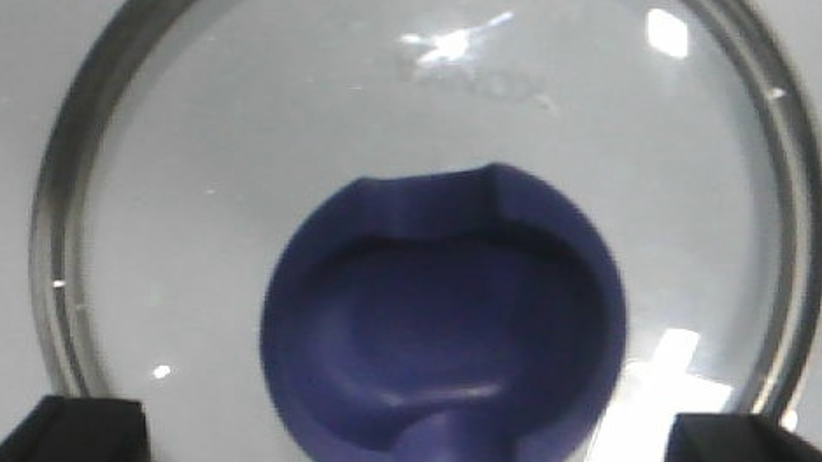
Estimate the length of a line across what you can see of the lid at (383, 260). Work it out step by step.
Physical size ≈ 17.3 cm
Endpoints: (34, 260), (821, 260)
Size in the image = 821 − 34 = 787 px
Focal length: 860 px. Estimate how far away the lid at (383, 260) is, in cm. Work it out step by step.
Distance = focal length × physical size ÷ size in the image = 860 × 17.3 ÷ 787 = 18.9 cm
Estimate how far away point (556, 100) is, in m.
0.19
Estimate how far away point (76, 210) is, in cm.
19.1
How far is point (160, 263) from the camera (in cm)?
19.7
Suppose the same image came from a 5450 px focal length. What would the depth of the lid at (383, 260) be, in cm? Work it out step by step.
Distance = focal length × physical size ÷ size in the image = 5450 × 17.3 ÷ 787 = 119.8 cm
